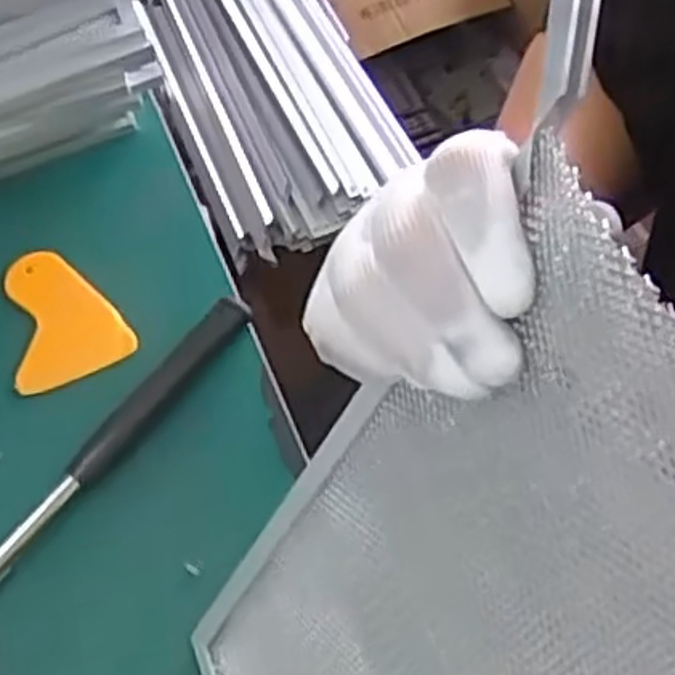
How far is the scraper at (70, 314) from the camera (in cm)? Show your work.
Edge pixels: (48, 250), (48, 393)
Physical size ≈ 8.9 cm
Size in the image = 393 − 250 = 143 px
Focal length ≈ 960 px
Distance from the camera = focal length × physical size / size in the image = 960 × 8.9 / 143 = 59.7 cm
